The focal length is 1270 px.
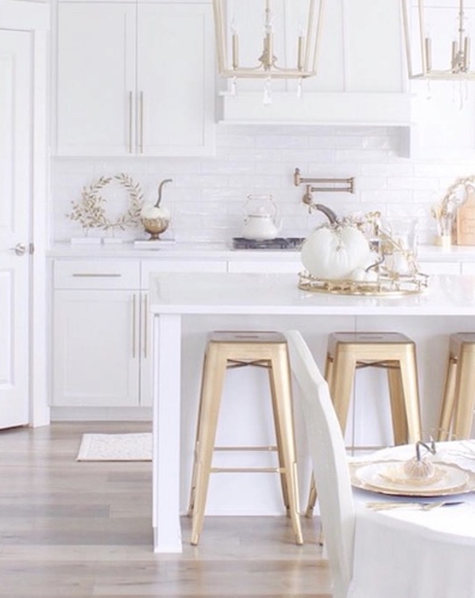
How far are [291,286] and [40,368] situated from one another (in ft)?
6.82

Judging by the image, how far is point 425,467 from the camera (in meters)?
2.63

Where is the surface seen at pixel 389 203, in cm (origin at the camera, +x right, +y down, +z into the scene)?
(85, -53, 708)

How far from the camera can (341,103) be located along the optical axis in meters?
6.59

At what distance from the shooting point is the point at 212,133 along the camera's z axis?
6754 millimetres

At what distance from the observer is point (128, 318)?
21.4 feet

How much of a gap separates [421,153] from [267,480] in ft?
8.53

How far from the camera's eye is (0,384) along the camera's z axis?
6370 mm

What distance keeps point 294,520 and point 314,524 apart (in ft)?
0.79

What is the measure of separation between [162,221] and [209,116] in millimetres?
617

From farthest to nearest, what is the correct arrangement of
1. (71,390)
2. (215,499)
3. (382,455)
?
(71,390) > (215,499) > (382,455)

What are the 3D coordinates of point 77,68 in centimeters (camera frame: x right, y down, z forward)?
(-84, -121, 664)

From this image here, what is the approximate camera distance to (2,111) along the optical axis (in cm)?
625

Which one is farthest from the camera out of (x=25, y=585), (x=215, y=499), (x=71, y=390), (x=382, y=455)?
(x=71, y=390)

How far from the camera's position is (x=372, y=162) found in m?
7.05

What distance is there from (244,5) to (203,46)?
0.30 meters

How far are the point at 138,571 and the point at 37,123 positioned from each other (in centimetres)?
283

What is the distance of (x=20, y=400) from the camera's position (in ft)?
21.2

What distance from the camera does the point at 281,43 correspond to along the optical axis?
6.59m

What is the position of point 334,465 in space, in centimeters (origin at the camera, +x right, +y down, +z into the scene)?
(19, 32, 246)

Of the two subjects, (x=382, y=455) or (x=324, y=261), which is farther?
(x=324, y=261)

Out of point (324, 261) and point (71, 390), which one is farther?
point (71, 390)

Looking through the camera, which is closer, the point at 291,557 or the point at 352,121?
the point at 291,557
